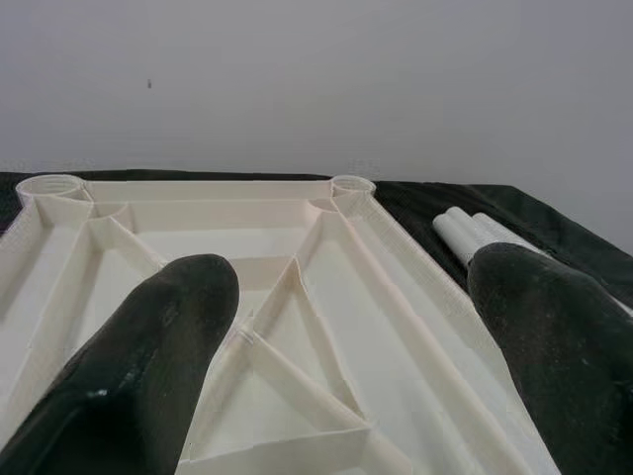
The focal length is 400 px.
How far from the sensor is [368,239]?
0.397 m

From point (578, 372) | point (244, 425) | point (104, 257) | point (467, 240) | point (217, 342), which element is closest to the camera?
point (578, 372)

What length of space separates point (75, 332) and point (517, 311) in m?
0.250

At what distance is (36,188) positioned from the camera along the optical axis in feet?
1.186

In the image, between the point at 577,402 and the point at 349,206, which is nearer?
the point at 577,402

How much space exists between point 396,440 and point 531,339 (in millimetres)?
154

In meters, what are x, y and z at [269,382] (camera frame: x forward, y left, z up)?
(0.232, 0.030, -0.084)

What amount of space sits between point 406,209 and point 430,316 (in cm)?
27.7

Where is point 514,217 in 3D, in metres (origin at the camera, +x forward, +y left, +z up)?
(0.599, -0.289, 0.028)

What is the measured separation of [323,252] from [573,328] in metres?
0.317

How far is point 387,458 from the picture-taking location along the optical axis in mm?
196

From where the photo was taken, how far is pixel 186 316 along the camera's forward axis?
0.073 m

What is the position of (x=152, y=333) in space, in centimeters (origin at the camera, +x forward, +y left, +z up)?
(6.3, 2.6, -1.5)

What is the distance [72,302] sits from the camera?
0.860 ft

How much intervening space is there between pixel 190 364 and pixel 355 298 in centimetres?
24.3

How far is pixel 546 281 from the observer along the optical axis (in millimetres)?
76

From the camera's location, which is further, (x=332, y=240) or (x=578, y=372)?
(x=332, y=240)

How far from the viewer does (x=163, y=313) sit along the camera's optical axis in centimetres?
6.7

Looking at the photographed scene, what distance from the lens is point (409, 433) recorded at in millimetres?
209

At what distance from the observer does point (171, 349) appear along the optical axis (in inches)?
2.60

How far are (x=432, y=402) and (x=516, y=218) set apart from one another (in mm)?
449

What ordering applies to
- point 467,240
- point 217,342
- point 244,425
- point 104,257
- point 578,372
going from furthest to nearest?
1. point 467,240
2. point 104,257
3. point 244,425
4. point 217,342
5. point 578,372

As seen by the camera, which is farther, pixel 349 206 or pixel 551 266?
pixel 349 206
